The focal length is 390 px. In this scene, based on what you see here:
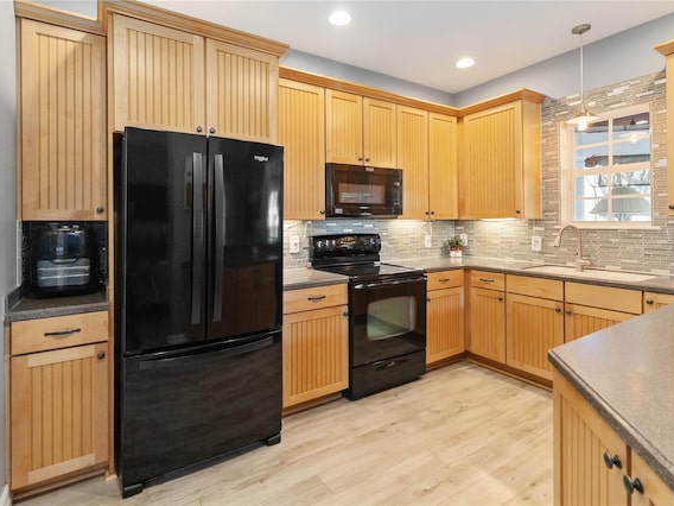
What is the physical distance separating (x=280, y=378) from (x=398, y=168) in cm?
214

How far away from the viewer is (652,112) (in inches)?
115

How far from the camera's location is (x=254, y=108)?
2.45 m

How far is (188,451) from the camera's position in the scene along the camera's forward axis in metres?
2.05

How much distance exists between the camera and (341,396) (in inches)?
118

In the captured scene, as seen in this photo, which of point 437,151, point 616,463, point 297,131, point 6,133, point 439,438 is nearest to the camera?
point 616,463

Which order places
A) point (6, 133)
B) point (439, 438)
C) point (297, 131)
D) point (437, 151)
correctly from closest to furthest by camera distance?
1. point (6, 133)
2. point (439, 438)
3. point (297, 131)
4. point (437, 151)

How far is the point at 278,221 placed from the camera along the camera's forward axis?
7.63 feet

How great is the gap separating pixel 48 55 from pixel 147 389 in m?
1.87

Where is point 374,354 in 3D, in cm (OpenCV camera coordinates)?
(28, 77, 299)

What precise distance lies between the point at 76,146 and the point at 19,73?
16.9 inches

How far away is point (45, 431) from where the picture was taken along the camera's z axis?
6.25ft

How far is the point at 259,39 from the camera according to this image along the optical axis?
7.86ft

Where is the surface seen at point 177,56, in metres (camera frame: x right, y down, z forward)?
(-0.89, -1.09, 2.18)

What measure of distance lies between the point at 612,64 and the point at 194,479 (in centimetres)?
408

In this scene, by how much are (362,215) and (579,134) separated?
209 centimetres

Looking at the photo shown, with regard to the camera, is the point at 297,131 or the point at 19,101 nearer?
the point at 19,101

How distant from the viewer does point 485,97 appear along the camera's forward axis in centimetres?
405

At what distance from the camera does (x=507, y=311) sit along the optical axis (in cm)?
333

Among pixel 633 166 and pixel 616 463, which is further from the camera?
pixel 633 166

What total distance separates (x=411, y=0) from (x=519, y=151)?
5.33 feet

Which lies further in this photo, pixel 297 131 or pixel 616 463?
pixel 297 131

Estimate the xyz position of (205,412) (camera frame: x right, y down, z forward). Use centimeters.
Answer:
(-70, 85, 210)
